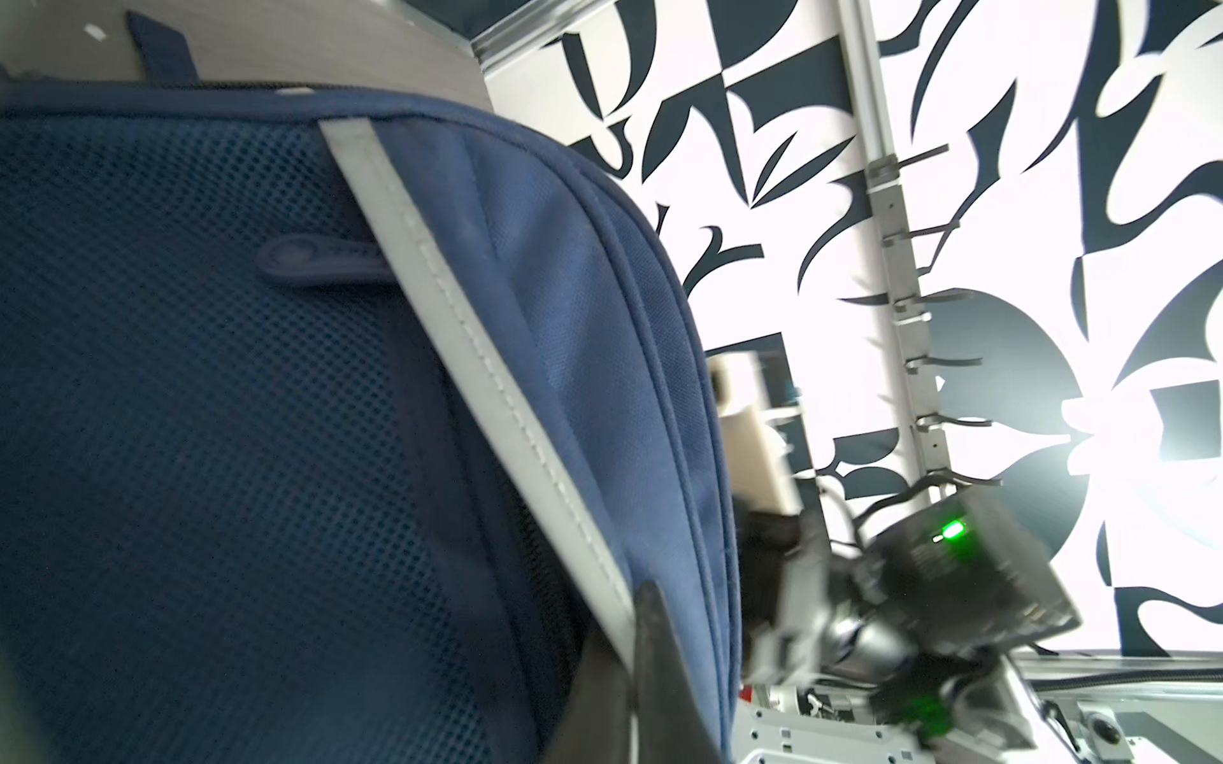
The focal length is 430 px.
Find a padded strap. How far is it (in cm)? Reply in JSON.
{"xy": [392, 224], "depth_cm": 7.2}
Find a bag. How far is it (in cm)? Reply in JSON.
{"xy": [185, 497], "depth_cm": 7.3}
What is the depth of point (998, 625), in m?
0.18
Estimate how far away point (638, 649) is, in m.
0.07
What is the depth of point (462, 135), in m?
0.09
